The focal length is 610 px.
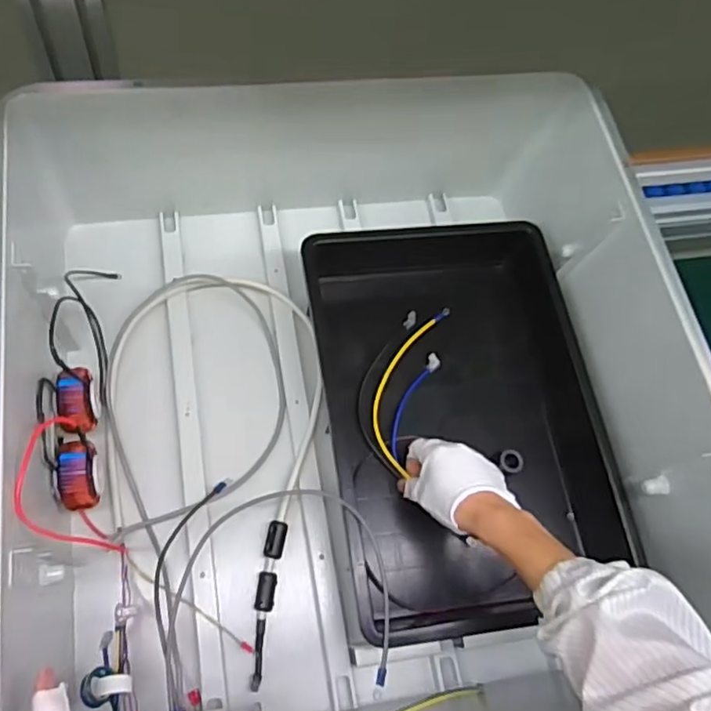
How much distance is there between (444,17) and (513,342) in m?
1.974

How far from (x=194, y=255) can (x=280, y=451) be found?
10.73 inches

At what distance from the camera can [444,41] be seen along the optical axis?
7.837 ft

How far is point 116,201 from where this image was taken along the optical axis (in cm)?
73.9

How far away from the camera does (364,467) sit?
0.685 meters

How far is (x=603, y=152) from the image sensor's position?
67.2 cm

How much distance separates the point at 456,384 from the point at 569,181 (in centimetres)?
26.3

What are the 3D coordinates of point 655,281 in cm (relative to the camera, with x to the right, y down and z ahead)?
(27.9, -6.9, 62.1)

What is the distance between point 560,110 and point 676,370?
318 millimetres

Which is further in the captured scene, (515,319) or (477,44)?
(477,44)

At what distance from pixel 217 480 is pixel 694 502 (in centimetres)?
46.6

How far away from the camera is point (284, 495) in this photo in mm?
667

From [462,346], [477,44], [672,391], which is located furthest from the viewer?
[477,44]

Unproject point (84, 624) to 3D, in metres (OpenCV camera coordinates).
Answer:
(-0.277, 0.273, 0.591)

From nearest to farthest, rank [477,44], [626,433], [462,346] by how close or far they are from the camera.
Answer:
[626,433]
[462,346]
[477,44]

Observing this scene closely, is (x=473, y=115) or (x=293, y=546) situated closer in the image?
(x=293, y=546)

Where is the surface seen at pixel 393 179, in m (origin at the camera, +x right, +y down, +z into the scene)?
(0.044, -0.235, 0.840)

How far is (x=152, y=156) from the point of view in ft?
2.387

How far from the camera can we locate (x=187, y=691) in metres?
0.574

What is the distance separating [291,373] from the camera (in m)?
0.720

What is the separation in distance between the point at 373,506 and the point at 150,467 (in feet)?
0.815

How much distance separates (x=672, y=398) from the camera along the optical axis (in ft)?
2.032
